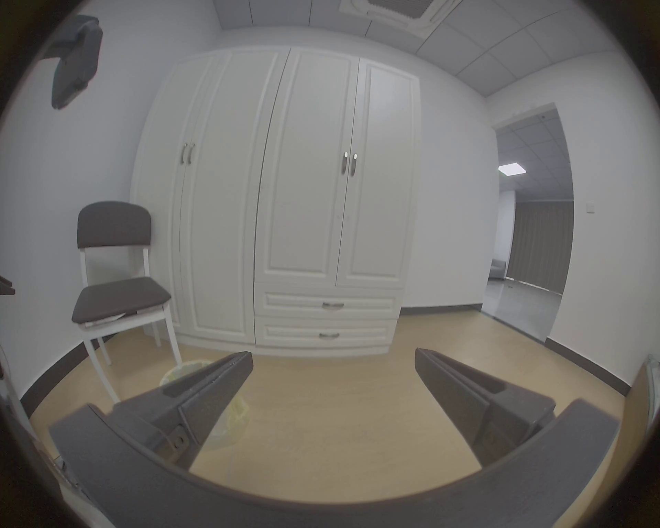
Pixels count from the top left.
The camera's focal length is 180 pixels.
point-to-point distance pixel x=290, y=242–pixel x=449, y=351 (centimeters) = 128.9
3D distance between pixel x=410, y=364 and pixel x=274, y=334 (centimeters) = 81.1
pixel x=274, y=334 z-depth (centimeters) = 88.6
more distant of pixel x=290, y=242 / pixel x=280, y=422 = pixel x=290, y=242
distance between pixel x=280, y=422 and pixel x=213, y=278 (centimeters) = 70.4
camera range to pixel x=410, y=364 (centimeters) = 92.5
